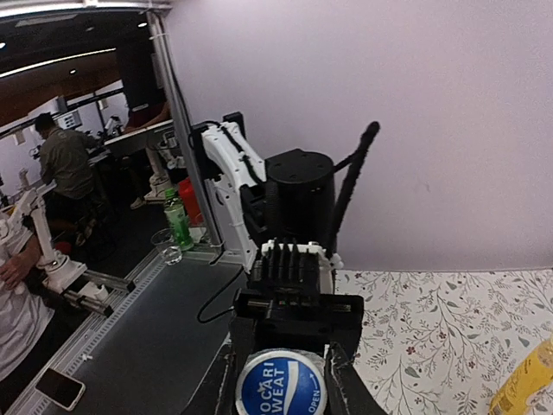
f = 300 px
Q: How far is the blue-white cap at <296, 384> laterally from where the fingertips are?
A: right: 4 mm
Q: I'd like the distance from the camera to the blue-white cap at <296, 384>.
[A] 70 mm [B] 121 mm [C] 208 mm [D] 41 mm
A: A
